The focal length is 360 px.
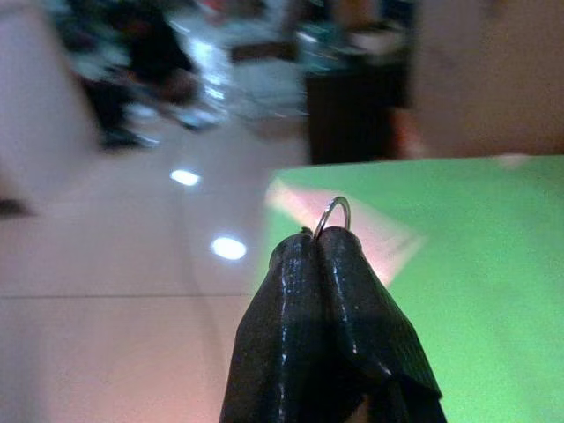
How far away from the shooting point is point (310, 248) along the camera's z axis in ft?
0.262

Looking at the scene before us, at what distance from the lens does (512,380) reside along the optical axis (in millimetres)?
270

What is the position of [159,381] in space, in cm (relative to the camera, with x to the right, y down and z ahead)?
(-28.8, 38.7, 82.1)

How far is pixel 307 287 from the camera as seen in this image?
0.068 m

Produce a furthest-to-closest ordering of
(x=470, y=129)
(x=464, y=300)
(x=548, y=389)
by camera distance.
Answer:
(x=470, y=129), (x=464, y=300), (x=548, y=389)

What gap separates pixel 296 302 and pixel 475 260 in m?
0.354

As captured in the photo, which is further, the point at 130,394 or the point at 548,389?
the point at 130,394

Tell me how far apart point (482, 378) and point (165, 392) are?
734mm

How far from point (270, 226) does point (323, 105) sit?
1.764ft

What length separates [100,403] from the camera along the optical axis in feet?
2.633

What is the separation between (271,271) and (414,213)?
0.376m

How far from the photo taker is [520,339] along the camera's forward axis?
0.965ft

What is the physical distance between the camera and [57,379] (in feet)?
2.770

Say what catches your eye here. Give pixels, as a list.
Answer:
- thin metal key ring (334, 215)

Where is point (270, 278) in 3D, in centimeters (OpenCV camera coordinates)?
(-0.3, 1.4, 7.4)

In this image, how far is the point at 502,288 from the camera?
13.13 inches

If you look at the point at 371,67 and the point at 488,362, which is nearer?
the point at 488,362

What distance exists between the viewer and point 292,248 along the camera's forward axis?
7.9 centimetres
